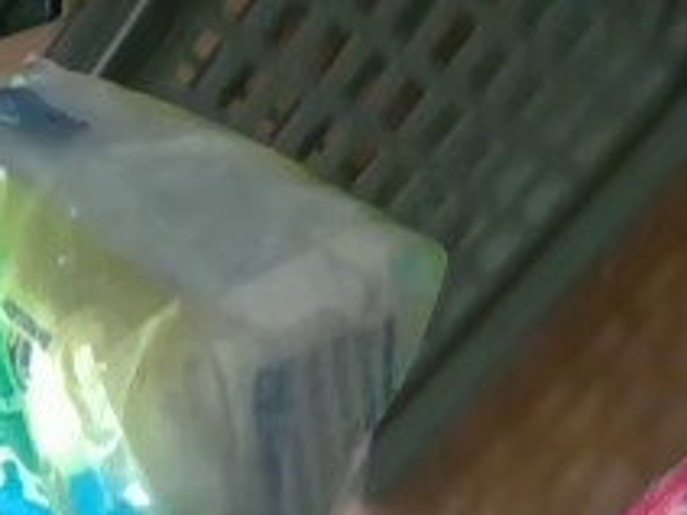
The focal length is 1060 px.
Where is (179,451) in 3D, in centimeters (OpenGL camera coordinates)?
(-1.0, -1.2, -6.5)

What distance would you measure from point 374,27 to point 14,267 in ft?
1.40

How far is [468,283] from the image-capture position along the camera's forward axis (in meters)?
0.56

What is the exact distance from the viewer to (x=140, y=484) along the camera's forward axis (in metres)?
0.06

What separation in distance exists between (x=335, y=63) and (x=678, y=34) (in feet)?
0.56

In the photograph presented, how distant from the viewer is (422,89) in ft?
1.66

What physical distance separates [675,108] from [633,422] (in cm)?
16.1

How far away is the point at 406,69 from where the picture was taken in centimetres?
49.9

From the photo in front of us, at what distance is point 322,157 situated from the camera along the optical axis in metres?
0.51

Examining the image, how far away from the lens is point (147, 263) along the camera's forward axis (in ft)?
0.23

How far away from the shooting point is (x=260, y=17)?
0.46m

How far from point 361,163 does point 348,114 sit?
27mm

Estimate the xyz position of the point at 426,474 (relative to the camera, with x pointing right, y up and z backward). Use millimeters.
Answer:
(42, -117, -593)

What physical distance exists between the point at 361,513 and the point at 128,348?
579 millimetres

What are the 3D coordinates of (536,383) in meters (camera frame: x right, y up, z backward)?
(0.094, -0.063, -0.560)

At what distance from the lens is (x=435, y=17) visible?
491 millimetres

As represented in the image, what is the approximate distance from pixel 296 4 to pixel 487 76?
0.339 ft

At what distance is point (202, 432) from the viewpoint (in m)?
0.07
